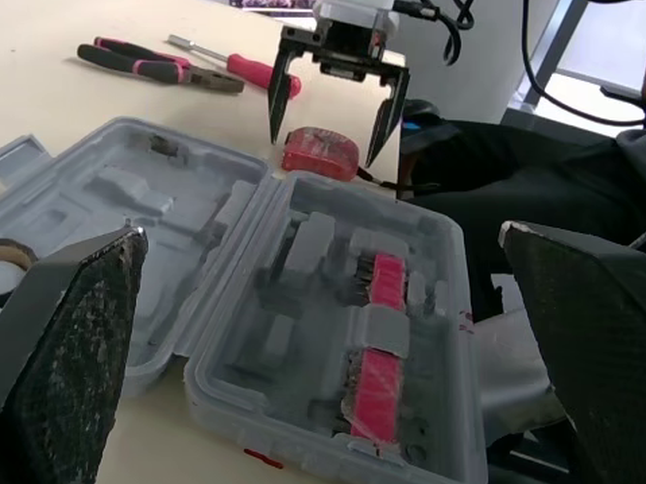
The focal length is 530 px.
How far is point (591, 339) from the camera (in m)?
0.08
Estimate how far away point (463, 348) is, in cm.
25.3
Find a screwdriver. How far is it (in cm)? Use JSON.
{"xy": [255, 72], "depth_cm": 51.5}
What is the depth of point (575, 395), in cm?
8.0
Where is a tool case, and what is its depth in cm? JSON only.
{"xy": [250, 290], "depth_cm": 25.5}
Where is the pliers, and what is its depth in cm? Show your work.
Location: (111, 54)
Edges: (78, 46), (243, 87)
Size in pixels = √((243 - 78)² + (87 - 46)²) = 170 px
Real size ≈ 15.0 cm
Depth = focal length · real size / size in pixels = 530 · 15.0 / 170 = 46.8 cm
